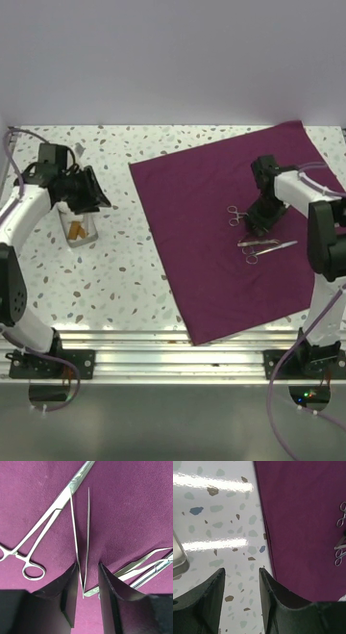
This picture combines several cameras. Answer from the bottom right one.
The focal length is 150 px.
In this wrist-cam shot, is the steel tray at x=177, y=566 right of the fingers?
No
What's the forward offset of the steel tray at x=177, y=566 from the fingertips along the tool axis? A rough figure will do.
It's 0.05 metres.
